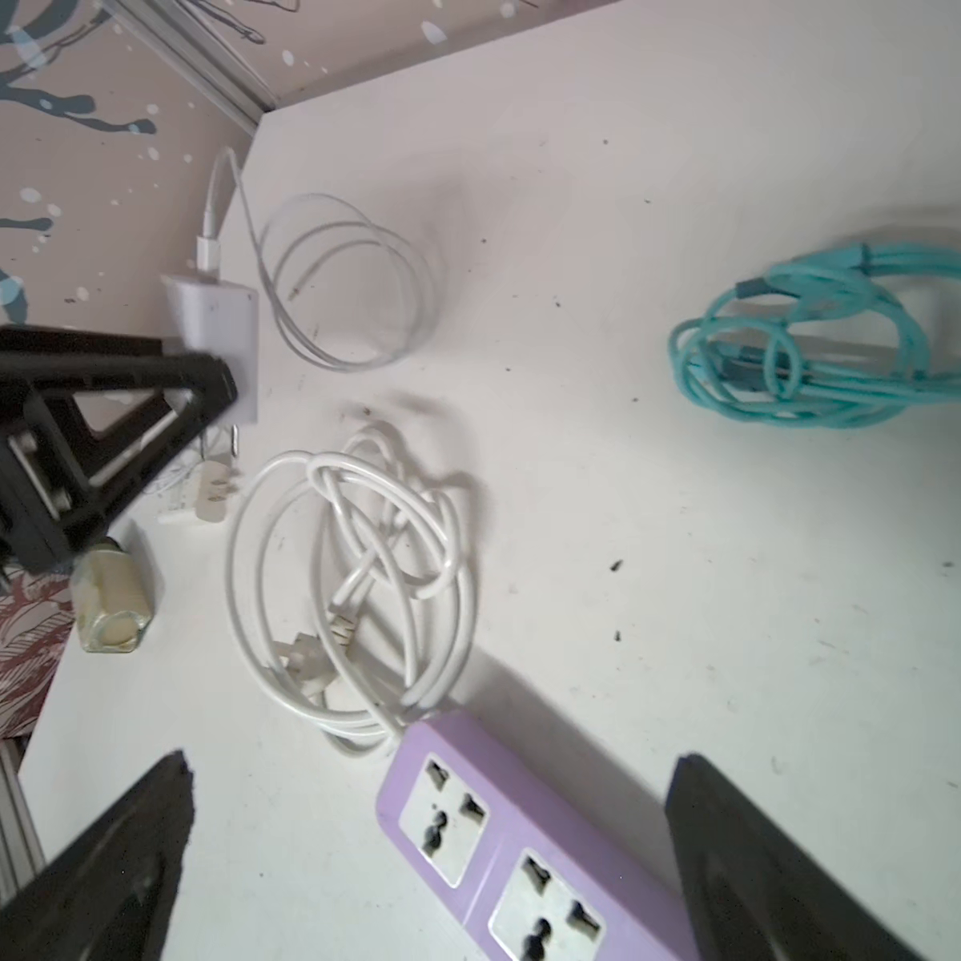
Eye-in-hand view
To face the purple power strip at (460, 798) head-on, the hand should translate 1.0 centimetres right and 11.7 centimetres down.
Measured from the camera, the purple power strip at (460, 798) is 21.6 centimetres away.
